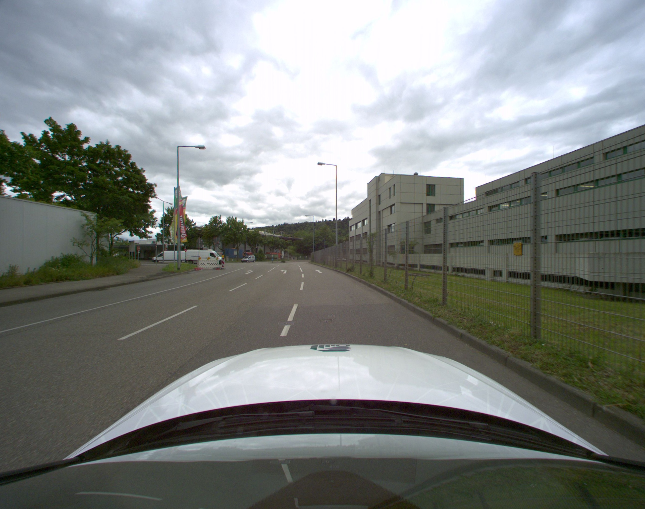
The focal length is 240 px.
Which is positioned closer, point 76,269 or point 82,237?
point 76,269

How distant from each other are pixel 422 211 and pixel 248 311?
4294cm

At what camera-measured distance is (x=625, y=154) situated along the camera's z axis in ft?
8.16

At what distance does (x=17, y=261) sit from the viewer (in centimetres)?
1336

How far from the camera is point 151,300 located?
28.6 ft

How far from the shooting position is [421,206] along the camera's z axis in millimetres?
43891

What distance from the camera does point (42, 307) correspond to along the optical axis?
785cm

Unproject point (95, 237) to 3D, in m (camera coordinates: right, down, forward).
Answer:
(-17.20, -1.16, 17.94)

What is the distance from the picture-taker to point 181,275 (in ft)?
64.3

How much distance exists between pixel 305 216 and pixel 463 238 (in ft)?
176

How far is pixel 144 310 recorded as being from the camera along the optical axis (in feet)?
22.9

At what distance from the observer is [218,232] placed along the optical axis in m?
64.0

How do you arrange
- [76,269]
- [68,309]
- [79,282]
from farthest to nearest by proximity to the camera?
1. [76,269]
2. [79,282]
3. [68,309]

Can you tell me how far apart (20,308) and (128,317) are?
490 cm

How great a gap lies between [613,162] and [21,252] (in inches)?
907

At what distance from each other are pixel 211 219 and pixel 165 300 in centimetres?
6085

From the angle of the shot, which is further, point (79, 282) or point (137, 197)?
point (137, 197)

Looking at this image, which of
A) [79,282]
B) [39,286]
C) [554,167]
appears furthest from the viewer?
[79,282]

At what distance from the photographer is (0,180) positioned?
10.2 meters

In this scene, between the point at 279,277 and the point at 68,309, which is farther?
the point at 279,277

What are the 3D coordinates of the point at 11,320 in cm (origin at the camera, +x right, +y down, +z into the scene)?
(-808, 171, 617)

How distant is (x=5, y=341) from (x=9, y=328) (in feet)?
5.07

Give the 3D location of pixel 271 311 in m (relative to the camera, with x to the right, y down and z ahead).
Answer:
(-1.54, 1.60, 6.72)
